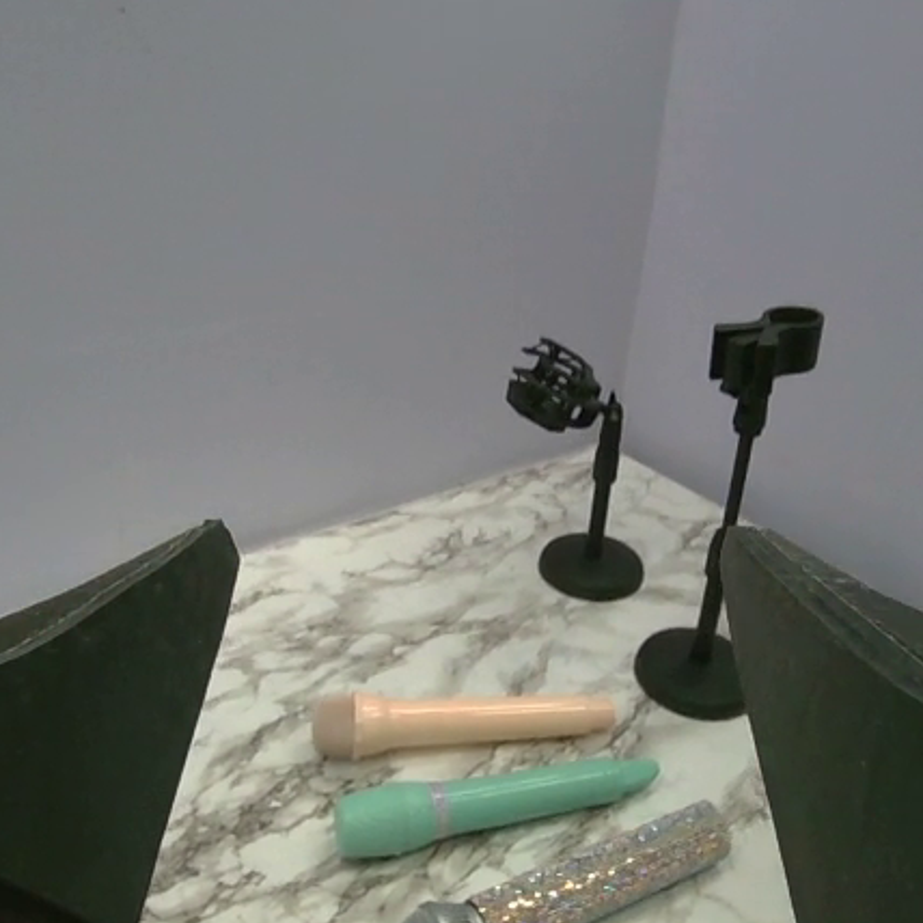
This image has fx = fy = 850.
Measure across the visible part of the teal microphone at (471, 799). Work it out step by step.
Physical size ≈ 22.4 cm
Edges: (336, 832), (640, 759)
Size in pixels = √((640 − 336)² + (832 − 759)²) = 313 px
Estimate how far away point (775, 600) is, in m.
0.120
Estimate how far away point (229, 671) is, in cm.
70.3
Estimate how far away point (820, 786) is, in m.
0.104
